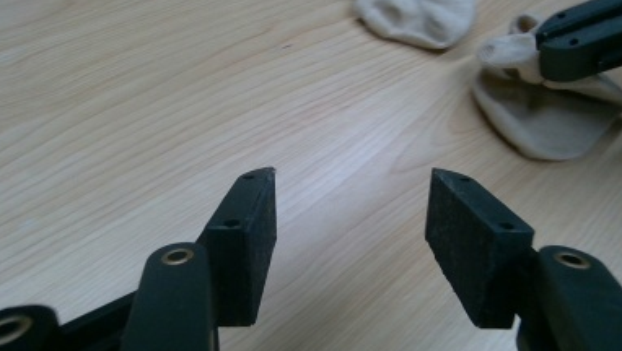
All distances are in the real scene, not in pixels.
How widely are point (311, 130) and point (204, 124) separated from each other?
0.056 meters

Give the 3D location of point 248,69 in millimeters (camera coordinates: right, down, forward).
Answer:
(-37, -63, 209)

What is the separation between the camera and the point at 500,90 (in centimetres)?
20.3

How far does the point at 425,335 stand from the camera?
0.436 feet

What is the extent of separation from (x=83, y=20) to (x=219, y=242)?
0.225 metres

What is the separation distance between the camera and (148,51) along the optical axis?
212 millimetres

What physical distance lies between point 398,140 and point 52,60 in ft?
0.650

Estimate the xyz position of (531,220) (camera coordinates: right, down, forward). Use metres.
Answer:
(0.104, 0.021, 0.164)

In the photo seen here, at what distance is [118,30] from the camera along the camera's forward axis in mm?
221

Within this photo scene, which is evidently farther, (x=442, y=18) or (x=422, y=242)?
(x=442, y=18)

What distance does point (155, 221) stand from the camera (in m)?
0.152

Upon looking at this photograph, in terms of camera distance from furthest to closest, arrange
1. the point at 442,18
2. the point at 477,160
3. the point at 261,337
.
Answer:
the point at 442,18, the point at 477,160, the point at 261,337

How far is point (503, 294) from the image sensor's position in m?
0.072

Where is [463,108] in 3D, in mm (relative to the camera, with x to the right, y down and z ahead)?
(89, -39, 203)

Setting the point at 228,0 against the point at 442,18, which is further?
the point at 228,0

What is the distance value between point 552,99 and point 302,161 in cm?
14.9

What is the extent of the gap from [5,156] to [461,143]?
223mm

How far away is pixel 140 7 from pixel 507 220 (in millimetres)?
255

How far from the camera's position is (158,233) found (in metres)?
0.149

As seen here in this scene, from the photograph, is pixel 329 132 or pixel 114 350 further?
pixel 329 132

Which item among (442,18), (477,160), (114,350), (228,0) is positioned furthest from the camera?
(228,0)

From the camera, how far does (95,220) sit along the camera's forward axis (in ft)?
0.494

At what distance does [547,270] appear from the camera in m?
0.062
